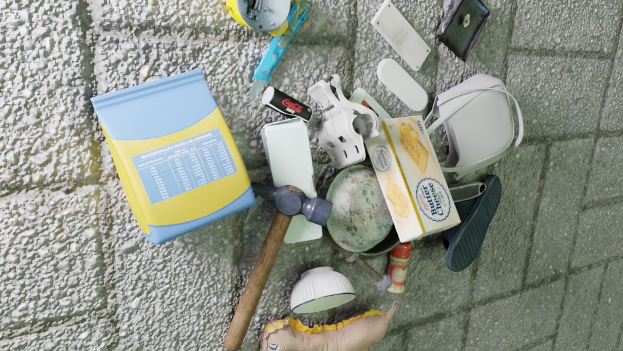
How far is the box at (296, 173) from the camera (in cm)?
89.7
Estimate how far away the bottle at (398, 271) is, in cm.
114.9
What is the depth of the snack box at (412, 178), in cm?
97.6
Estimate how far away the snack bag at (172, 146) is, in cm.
78.5
